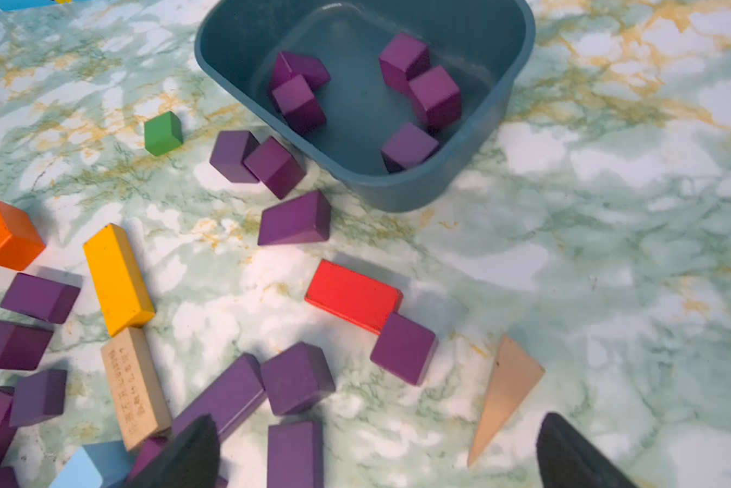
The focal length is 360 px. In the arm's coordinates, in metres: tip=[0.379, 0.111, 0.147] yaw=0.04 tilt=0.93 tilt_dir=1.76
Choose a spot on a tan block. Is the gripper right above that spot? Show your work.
Tan block: pixel (142, 412)
Spot straight below the gripper: (416, 426)
Error right in the image ≈ -0.178 m
Error up in the image ≈ 0.006 m
Image right, in the arm's axes = (cos(yaw), sin(yaw)) = (cos(0.04), sin(0.04)) = (0.999, 0.040)
Image up, in the arm's axes = (-sin(yaw), cos(yaw)) = (-0.040, 0.999)
Move = error right × image right + error up × image up = -0.178 × (0.999, 0.040) + 0.006 × (-0.040, 0.999) = (-0.178, -0.001) m
Goal = tip + move = (0.379, 0.111) + (-0.178, -0.001) = (0.201, 0.110) m
Distance to move = √((-0.178)² + (-0.001)²) = 0.178 m
Lined up (within 0.02 m)? 0.178 ≥ 0.02, so no
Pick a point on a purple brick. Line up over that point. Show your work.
Purple brick: pixel (298, 377)
Spot straight below the gripper: (416, 426)
Error right in the image ≈ -0.064 m
Error up in the image ≈ 0.023 m
Image right, in the arm's axes = (cos(yaw), sin(yaw)) = (cos(0.04), sin(0.04)) = (0.999, 0.040)
Image up, in the arm's axes = (-sin(yaw), cos(yaw)) = (-0.040, 0.999)
Move = error right × image right + error up × image up = -0.064 × (0.999, 0.040) + 0.023 × (-0.040, 0.999) = (-0.065, 0.020) m
Goal = tip + move = (0.379, 0.111) + (-0.065, 0.020) = (0.314, 0.131) m
Distance to move = √((-0.065)² + 0.020²) = 0.068 m
Lined up to begin with (within 0.02 m)? 0.068 ≥ 0.02, so no
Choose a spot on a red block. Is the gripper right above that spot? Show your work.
Red block: pixel (345, 293)
Spot straight below the gripper: (416, 426)
Error right in the image ≈ -0.041 m
Error up in the image ≈ 0.072 m
Image right, in the arm's axes = (cos(yaw), sin(yaw)) = (cos(0.04), sin(0.04)) = (0.999, 0.040)
Image up, in the arm's axes = (-sin(yaw), cos(yaw)) = (-0.040, 0.999)
Move = error right × image right + error up × image up = -0.041 × (0.999, 0.040) + 0.072 × (-0.040, 0.999) = (-0.044, 0.070) m
Goal = tip + move = (0.379, 0.111) + (-0.044, 0.070) = (0.335, 0.181) m
Distance to move = √((-0.044)² + 0.070²) = 0.083 m
Lined up (within 0.02 m)? 0.083 ≥ 0.02, so no
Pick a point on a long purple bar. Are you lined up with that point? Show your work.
Long purple bar: pixel (229, 400)
Spot straight below the gripper: (416, 426)
Error right in the image ≈ -0.116 m
Error up in the image ≈ 0.013 m
Image right, in the arm's axes = (cos(yaw), sin(yaw)) = (cos(0.04), sin(0.04)) = (0.999, 0.040)
Image up, in the arm's axes = (-sin(yaw), cos(yaw)) = (-0.040, 0.999)
Move = error right × image right + error up × image up = -0.116 × (0.999, 0.040) + 0.013 × (-0.040, 0.999) = (-0.116, 0.008) m
Goal = tip + move = (0.379, 0.111) + (-0.116, 0.008) = (0.263, 0.119) m
Distance to move = √((-0.116)² + 0.008²) = 0.116 m
Lined up (within 0.02 m)? 0.116 ≥ 0.02, so no
